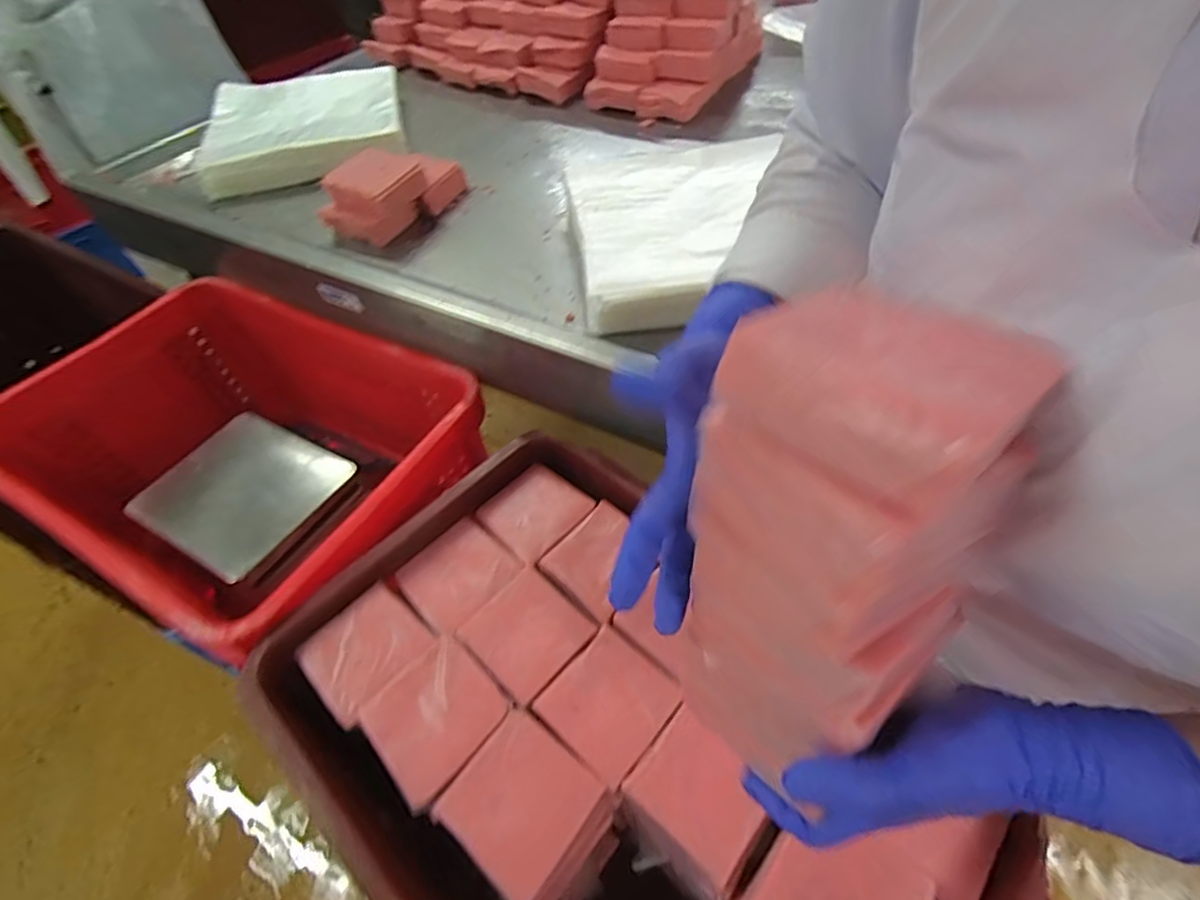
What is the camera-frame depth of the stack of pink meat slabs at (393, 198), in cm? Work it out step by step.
Edges: (333, 230), (456, 161)
Real size across the view ≈ 18.4 cm
Apparent size = √((456 - 333)² + (230 - 161)²) = 141 px
Focal length ≈ 560 px
Distance = focal length × real size / apparent size = 560 × 18.4 / 141 = 73.1 cm
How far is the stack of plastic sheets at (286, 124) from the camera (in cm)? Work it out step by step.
Edges: (194, 156), (403, 127)
Real size across the view ≈ 34.2 cm
Apparent size = √((403 - 194)² + (156 - 127)²) = 211 px
Distance = focal length × real size / apparent size = 560 × 34.2 / 211 = 90.8 cm
